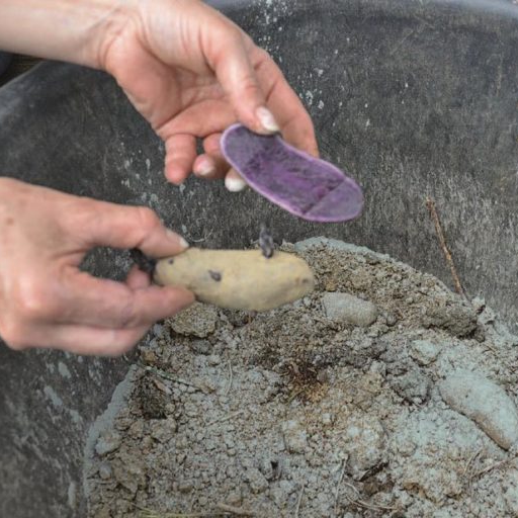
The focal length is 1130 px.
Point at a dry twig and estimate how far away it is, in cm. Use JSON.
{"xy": [443, 244], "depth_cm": 89.4}
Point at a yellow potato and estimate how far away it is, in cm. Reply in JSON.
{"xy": [237, 276], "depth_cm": 63.0}
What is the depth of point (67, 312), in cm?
56.6
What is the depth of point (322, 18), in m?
0.81
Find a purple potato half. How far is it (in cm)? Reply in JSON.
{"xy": [291, 176], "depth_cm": 66.4}
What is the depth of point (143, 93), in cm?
70.1
